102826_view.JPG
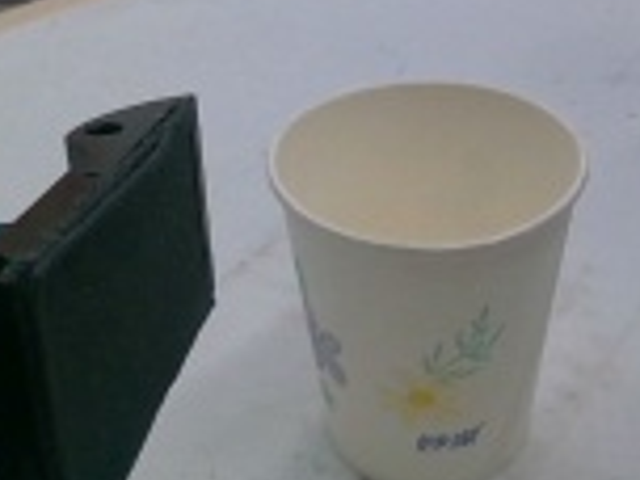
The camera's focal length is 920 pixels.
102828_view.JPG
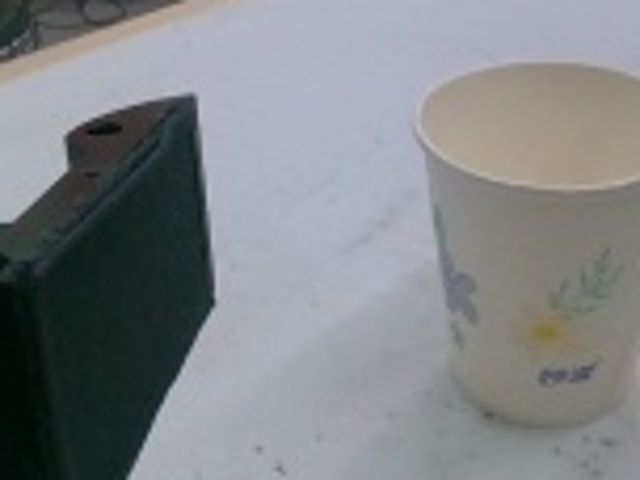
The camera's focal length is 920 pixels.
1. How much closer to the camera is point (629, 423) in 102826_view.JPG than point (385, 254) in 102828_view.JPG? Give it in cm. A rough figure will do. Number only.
8
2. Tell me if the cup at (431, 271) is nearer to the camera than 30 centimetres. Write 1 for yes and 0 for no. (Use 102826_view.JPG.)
1
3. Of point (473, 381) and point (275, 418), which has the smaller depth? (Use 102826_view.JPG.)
point (473, 381)
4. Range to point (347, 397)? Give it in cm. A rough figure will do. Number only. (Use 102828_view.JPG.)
27
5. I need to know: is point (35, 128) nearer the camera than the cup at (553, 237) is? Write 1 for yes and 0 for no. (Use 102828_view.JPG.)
0
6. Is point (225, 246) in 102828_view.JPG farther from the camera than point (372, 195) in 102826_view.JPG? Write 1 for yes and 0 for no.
1
